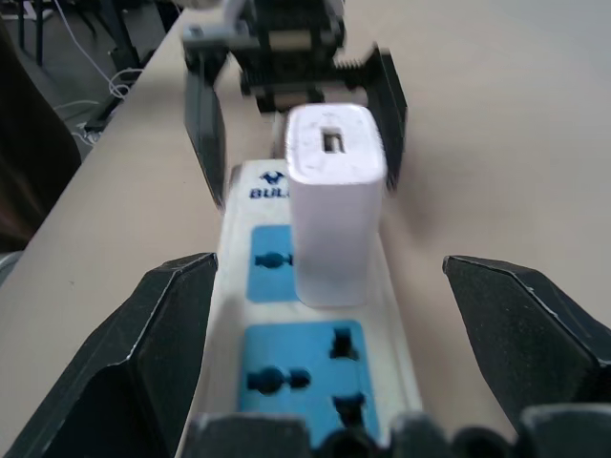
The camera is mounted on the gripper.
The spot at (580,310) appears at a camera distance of sixty-five millimetres.
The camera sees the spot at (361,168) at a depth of ninety millimetres.
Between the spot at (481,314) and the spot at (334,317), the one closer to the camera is the spot at (481,314).
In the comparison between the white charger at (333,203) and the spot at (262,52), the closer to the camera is the white charger at (333,203).
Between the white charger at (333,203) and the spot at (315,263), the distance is twenty millimetres.
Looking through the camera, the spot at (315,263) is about one hundred three millimetres away.
